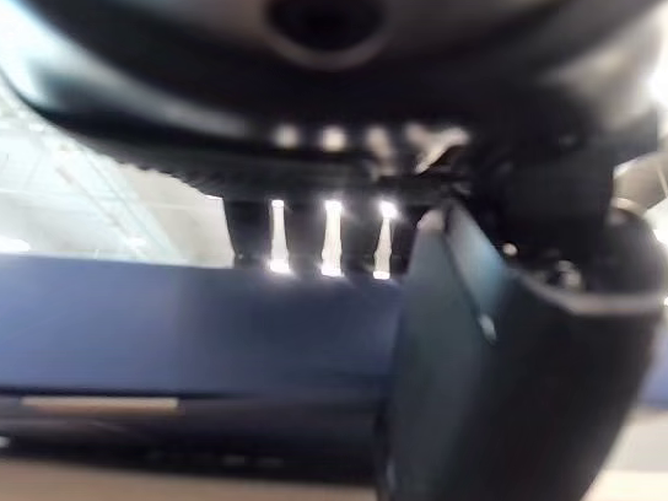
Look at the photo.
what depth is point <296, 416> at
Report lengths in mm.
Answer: 98 millimetres
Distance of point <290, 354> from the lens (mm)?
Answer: 92 millimetres
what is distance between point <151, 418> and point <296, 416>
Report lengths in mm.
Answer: 38 millimetres
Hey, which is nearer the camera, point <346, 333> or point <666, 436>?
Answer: Point <346, 333>
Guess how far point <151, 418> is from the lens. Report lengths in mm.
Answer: 94 millimetres
